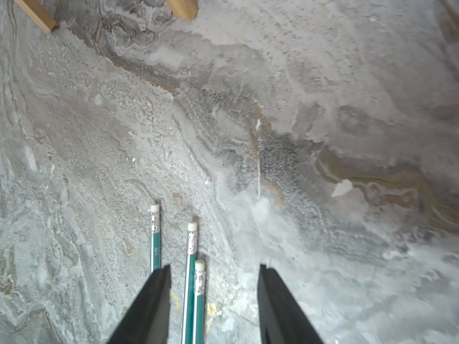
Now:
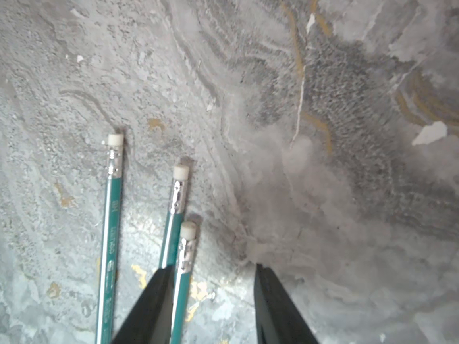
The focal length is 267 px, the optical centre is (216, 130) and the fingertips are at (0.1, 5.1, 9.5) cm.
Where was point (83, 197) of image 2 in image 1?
[139, 247]
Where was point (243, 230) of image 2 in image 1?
[234, 264]
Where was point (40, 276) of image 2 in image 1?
[117, 303]
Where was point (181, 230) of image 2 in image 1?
[195, 265]
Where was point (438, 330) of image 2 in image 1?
[375, 335]
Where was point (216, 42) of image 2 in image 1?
[206, 142]
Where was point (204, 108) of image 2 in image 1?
[203, 184]
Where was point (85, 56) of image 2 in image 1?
[136, 157]
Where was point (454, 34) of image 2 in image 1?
[344, 122]
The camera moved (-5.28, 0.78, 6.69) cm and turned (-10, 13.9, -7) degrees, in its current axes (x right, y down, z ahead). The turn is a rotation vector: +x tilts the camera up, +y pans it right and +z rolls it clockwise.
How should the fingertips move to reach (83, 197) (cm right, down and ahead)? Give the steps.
Match in image 1: (139, 247)
Lens distortion: small
Without the rotation = (139, 247) rotated by (10, -13.9, 7) degrees = (57, 190)
Parallax in x = 57 − 83 = -26 px
Pixels from centre = 57 − 216 = -159 px
Depth = (focal length × move right − pixels from centre × move ahead) ÷ parallax = (267 × (-5.28) − (-159) × 6.69) ÷ (-26) = (-1409.76 − (-1063.71)) ÷ (-26) = -346.05 ÷ (-26) = 13.3 cm
Right of the camera ≈ -6.6 cm
Down from the camera ≈ 3.2 cm
From the fingertips = (right, down, depth) − fingertips = (-6.6, 3.2, 13.3) − (0.1, 5.1, 9.5) = (-6.7, -1.9, 3.8) cm
Would the fingertips close on that exact spot? no
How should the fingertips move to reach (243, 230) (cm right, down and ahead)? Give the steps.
Match in image 1: (234, 264)
Lens distortion: small
Without the rotation = (234, 264) rotated by (10, -13.9, 7) degrees = (157, 209)
Parallax in x = 157 − 243 = -86 px
Pixels from centre = 157 − 216 = -59 px
Depth = (focal length × move right − pixels from centre × move ahead) ÷ parallax = (267 × (-5.28) − (-59) × 6.69) ÷ (-86) = (-1409.76 − (-394.71)) ÷ (-86) = -1015.05 ÷ (-86) = 11.8 cm
Right of the camera ≈ 1.2 cm
Down from the camera ≈ 4.2 cm
From the fingertips = (right, down, depth) − fingertips = (1.2, 4.2, 11.8) − (0.1, 5.1, 9.5) = (1.1, -0.9, 2.3) cm
Would the fingertips close on that exact spot? no
